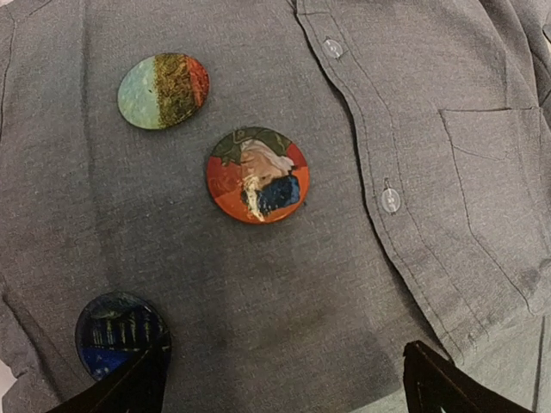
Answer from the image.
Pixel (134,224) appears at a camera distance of 11.3 centimetres.
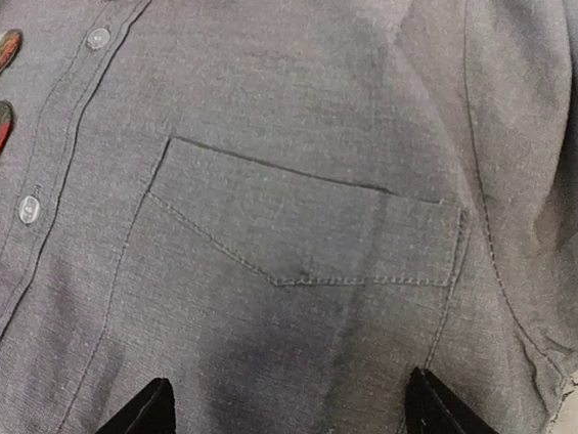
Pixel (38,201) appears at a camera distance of 12.5 centimetres.
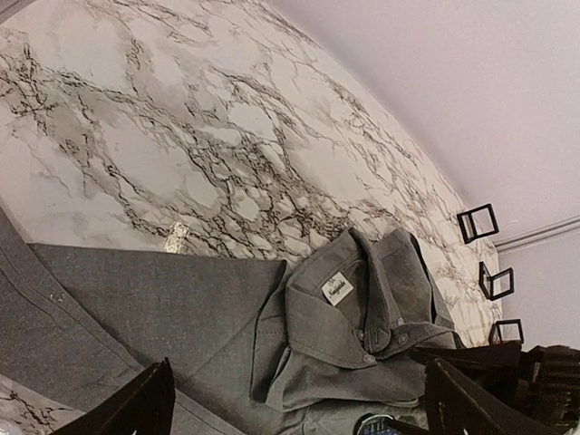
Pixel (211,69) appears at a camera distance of 28.0 centimetres.
